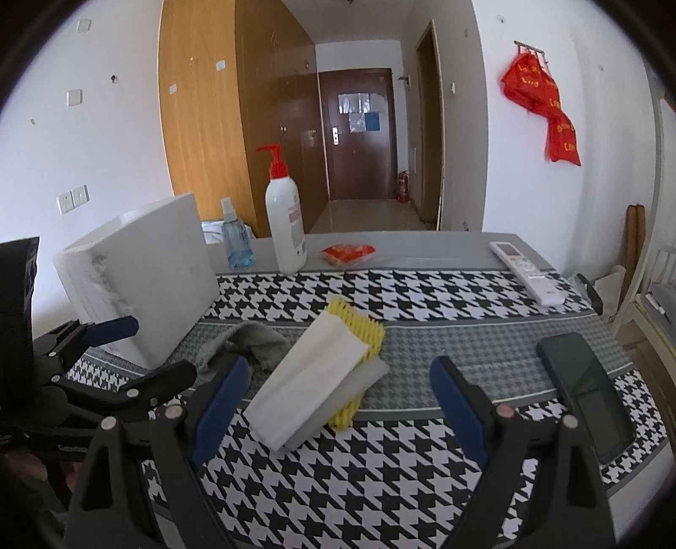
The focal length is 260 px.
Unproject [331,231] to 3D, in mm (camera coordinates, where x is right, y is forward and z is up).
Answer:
(-75, 2656, 582)

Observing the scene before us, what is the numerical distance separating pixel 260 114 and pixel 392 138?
8.037 feet

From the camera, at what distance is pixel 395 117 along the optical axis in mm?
2996

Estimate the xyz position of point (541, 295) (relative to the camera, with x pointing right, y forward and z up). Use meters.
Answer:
(0.269, 0.266, -0.011)

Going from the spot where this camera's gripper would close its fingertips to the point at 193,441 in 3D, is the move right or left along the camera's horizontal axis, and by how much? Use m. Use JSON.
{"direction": "left", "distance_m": 0.045}

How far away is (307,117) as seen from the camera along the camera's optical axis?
7.984ft

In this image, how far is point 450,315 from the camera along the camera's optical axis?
285mm

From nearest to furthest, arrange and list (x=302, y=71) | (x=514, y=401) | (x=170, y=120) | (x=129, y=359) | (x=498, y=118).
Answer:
(x=514, y=401) < (x=129, y=359) < (x=498, y=118) < (x=170, y=120) < (x=302, y=71)

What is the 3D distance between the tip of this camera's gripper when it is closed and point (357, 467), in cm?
9.6

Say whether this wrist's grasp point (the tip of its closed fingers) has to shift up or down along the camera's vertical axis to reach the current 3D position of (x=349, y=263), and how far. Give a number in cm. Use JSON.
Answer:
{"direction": "up", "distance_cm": 7.3}

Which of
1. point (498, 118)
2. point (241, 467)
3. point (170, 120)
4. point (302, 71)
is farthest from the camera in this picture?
point (302, 71)

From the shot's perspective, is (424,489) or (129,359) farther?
(129,359)

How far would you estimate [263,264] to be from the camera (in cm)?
44.0

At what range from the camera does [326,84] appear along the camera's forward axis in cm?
282.1

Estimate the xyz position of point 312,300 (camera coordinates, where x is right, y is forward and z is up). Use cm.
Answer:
(-3.4, 33.6, -1.7)

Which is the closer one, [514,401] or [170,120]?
[514,401]

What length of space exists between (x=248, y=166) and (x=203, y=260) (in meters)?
1.203

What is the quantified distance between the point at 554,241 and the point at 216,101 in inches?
83.74

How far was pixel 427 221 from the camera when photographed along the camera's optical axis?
2.698m

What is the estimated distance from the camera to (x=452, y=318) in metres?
0.281

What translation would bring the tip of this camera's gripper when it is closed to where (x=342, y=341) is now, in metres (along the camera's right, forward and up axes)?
(0.002, 0.083, -0.008)

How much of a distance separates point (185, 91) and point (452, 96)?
66.51 inches

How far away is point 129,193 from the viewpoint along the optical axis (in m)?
0.989

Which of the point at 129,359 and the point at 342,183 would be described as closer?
the point at 129,359

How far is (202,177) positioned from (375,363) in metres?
1.574

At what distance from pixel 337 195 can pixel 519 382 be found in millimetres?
3842

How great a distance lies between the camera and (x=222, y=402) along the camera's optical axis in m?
0.083
